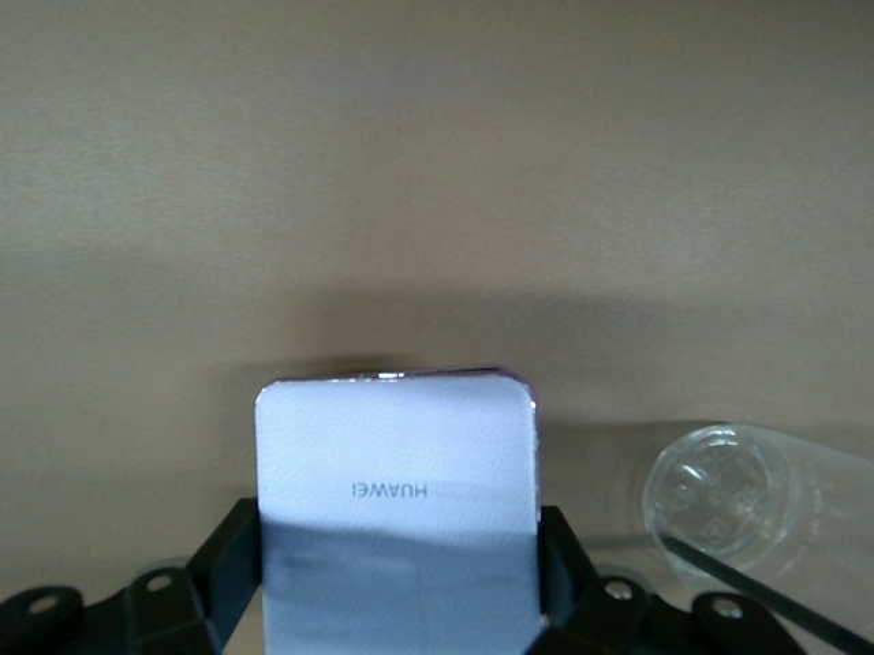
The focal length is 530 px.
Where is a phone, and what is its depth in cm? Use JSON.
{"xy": [399, 501], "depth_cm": 13.4}
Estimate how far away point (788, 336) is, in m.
0.203
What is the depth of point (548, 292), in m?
0.186
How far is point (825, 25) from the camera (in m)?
0.188
